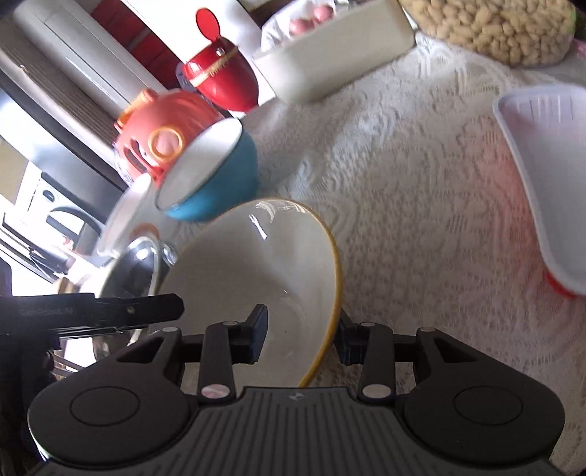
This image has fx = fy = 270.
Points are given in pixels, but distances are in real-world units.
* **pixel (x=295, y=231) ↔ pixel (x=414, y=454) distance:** 121 mm
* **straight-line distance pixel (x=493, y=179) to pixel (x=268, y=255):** 174 mm
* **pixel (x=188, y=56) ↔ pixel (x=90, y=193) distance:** 965 mm
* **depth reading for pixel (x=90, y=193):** 1270 mm
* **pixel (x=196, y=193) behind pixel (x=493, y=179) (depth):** 80 mm
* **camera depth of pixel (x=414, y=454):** 36 mm
